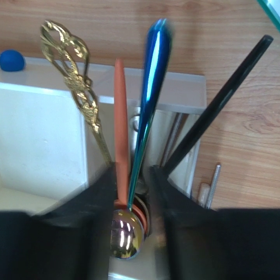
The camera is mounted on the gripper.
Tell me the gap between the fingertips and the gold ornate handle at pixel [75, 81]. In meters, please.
About 0.059 meters.
